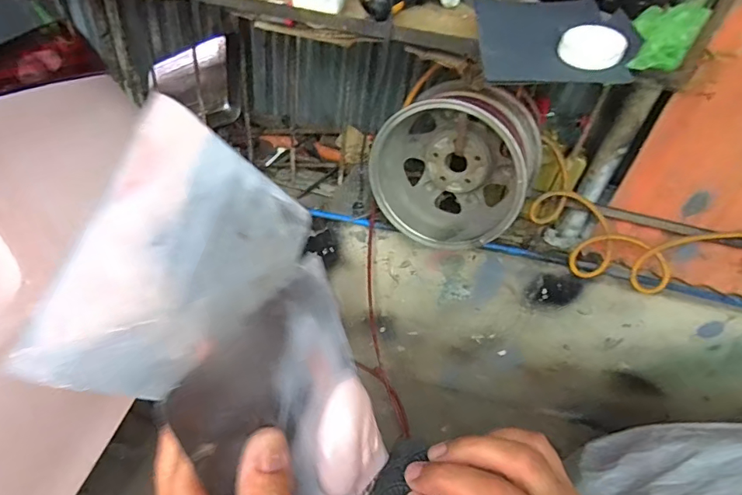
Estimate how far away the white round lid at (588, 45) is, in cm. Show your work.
Endpoints: (556, 47), (628, 47)
Real size: about 12.0 cm
Apparent size = 628 - 556 = 72 px
Focal length: about 450 px
Distance from the camera = focal length * real size / apparent size = 450 * 12.0 / 72 = 75.0 cm
